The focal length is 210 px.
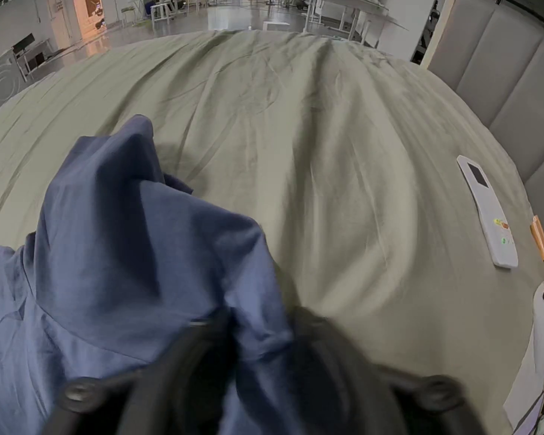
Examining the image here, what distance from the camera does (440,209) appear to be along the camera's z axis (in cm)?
15.5

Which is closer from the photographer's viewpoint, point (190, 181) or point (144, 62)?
point (190, 181)

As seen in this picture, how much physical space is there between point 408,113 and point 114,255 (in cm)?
35.8

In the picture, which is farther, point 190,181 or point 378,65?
point 378,65

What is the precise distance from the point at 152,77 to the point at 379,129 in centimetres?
30.6

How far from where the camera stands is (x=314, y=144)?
0.171 metres

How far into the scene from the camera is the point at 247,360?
0.088 m

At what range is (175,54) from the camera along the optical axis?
11.01 inches

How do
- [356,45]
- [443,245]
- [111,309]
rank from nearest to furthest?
[111,309] → [443,245] → [356,45]

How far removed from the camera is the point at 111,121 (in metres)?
0.173

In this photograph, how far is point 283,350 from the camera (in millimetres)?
85

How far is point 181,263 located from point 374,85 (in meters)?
0.355

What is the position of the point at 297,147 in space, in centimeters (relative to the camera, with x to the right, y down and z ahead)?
(2.1, -5.8, 16.7)

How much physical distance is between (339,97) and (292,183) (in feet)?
0.526

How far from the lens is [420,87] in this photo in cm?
32.6

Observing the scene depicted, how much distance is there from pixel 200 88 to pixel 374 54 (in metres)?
0.483

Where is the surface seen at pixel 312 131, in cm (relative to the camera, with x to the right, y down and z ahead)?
(3.7, -7.7, 18.0)

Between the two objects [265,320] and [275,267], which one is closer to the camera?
[265,320]

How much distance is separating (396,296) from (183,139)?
0.653 ft

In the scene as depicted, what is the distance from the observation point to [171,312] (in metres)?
0.097

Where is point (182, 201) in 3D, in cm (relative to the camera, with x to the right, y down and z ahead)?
(-5.1, -0.9, 11.3)

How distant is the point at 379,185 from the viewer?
0.516 feet

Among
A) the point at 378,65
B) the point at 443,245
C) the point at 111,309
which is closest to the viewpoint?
the point at 111,309
